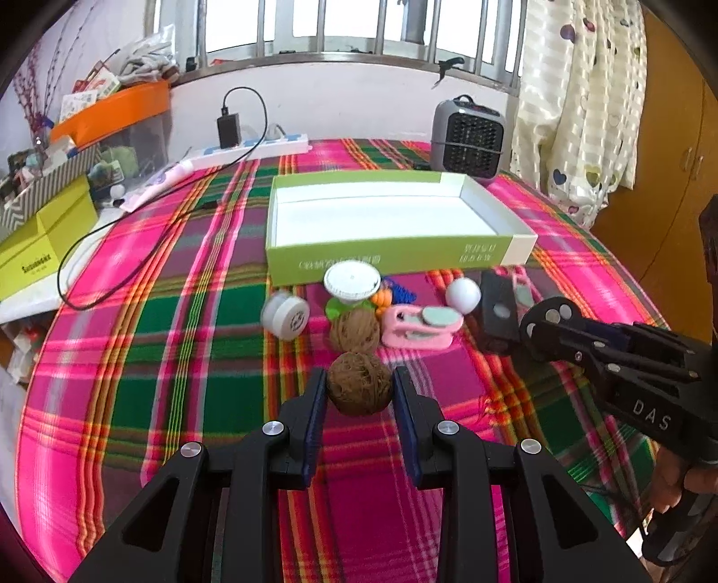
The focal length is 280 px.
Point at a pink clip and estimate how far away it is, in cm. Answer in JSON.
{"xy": [404, 328], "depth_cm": 15.8}
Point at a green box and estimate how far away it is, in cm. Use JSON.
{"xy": [402, 221], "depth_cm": 27.6}
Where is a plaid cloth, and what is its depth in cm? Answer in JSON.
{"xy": [175, 361], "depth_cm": 15.1}
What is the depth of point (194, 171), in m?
0.406
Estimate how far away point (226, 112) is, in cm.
38.6
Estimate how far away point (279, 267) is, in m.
0.189
